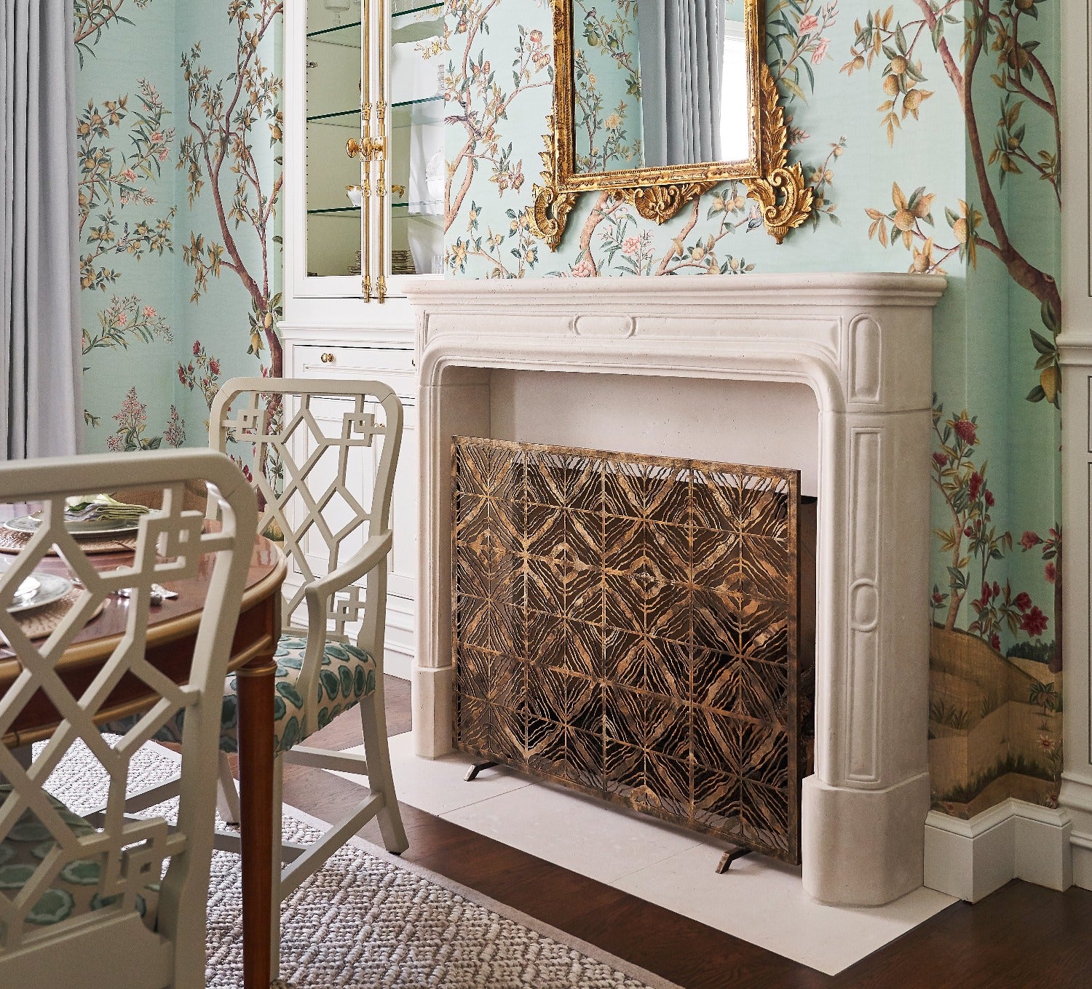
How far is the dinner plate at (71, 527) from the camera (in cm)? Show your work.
Opposite edges: (2, 524), (136, 530)
Actual size ≈ 21.7 cm
Size in the image = √((136 − 2)² + (530 − 524)²) = 134 px
Focal length ≈ 1210 px
Depth = focal length × actual size / size in the image = 1210 × 21.7 / 134 = 195.9 cm
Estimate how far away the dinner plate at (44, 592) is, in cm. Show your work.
Opposite edges: (7, 608), (72, 586)
Actual size ≈ 8.6 cm
Size in the image = √((72 − 7)² + (608 − 586)²) = 69 px
Depth = focal length × actual size / size in the image = 1210 × 8.6 / 69 = 150.8 cm
